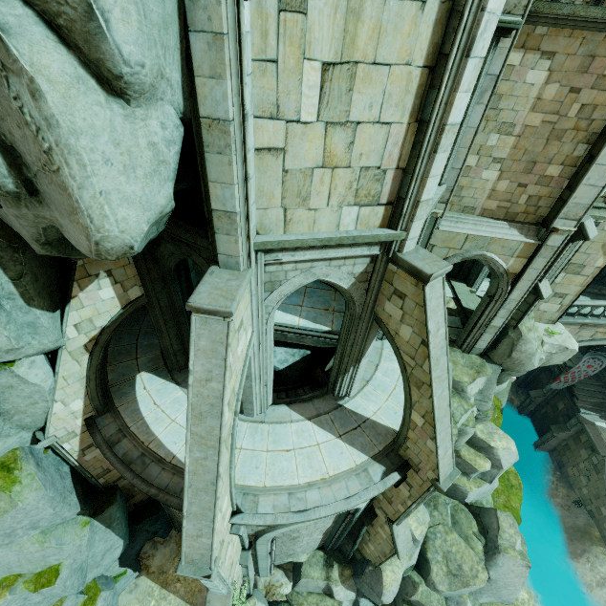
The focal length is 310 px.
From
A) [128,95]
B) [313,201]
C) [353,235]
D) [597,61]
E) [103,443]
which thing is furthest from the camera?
[103,443]

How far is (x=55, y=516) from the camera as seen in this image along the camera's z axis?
34.8 feet

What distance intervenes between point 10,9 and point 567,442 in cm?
3529

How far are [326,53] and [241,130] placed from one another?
1.75m

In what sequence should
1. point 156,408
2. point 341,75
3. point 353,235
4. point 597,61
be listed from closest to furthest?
point 341,75 → point 353,235 → point 597,61 → point 156,408

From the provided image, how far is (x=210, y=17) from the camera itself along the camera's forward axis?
149 inches

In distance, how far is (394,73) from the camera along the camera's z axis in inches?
200

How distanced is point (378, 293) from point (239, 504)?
7.26 m

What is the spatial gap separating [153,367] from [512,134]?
47.6 ft

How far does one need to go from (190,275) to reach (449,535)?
65.8ft

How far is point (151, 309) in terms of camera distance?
9.93 meters

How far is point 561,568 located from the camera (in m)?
20.6

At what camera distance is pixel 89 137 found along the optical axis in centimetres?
369

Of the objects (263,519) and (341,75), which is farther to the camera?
(263,519)

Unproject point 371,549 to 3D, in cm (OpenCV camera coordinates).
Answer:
(344, 1235, 1530)

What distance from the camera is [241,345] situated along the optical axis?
22.4ft

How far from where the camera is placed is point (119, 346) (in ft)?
41.9

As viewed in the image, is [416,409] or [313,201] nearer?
[313,201]

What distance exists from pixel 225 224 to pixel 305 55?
114 inches

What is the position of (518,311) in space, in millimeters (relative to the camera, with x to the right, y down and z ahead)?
(8961, 334, 12668)

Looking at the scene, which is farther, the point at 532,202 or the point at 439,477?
the point at 532,202

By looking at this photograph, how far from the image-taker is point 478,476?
18802 mm

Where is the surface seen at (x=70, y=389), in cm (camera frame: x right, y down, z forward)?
(-711, 264, 937)
